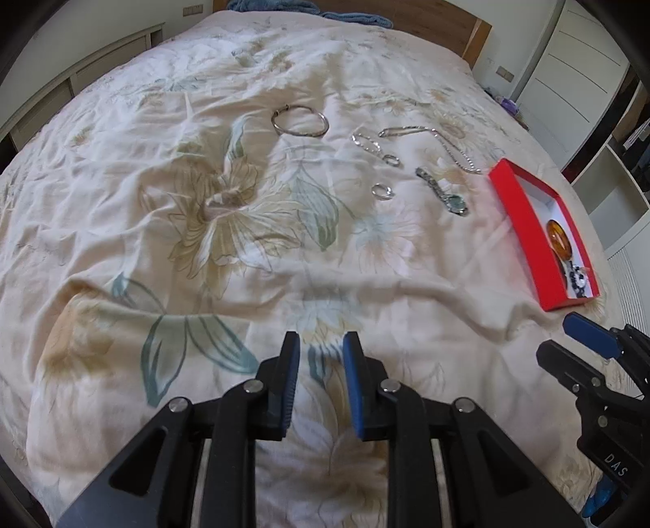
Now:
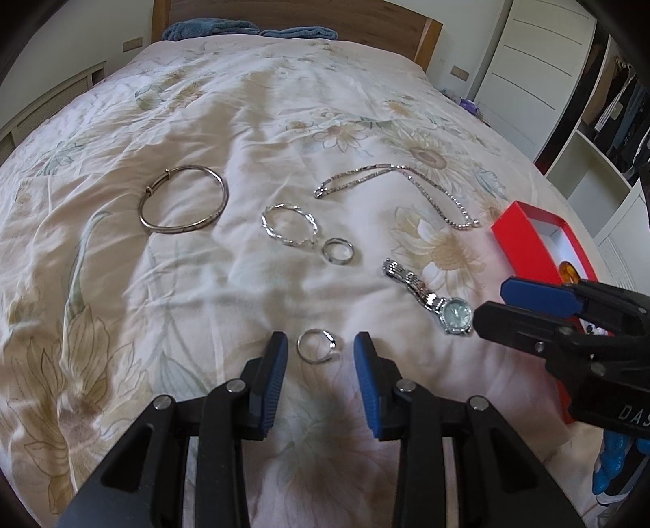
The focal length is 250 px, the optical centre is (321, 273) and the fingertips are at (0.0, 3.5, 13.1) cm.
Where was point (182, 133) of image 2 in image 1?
[295, 86]
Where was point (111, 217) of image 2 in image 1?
[257, 119]
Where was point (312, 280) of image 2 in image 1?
[378, 166]
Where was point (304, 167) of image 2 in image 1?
[372, 120]
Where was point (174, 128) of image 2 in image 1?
[289, 82]
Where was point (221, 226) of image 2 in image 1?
[326, 137]
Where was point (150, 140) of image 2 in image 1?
[273, 85]
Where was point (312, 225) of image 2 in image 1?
[377, 147]
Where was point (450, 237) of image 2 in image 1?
[457, 170]
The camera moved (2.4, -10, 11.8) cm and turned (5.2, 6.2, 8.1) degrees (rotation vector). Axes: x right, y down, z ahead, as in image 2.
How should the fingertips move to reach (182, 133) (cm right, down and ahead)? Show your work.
Same point in image 1: (295, 86)
Lens distortion: too large to triangulate
Depth ≈ 17.3 cm
Right of the camera ≈ -12.6 cm
Down from the camera ≈ -12.7 cm
From the fingertips = (right, down, depth) - fingertips = (-12.6, -12.7, 17.3) - (0.0, 3.5, 13.1) = (-12.6, -16.2, 4.2) cm
Between the fingers? no
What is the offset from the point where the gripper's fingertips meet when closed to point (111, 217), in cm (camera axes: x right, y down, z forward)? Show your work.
Same point in image 1: (257, 119)
Lens distortion: too large to triangulate
Depth ≈ 12.3 cm
Right of the camera ≈ -14.5 cm
Down from the camera ≈ -3.8 cm
From the fingertips = (right, down, depth) - fingertips = (-14.5, -3.8, 12.3) - (0.0, 3.5, 13.1) = (-14.5, -7.3, -0.8) cm
Between the fingers? no
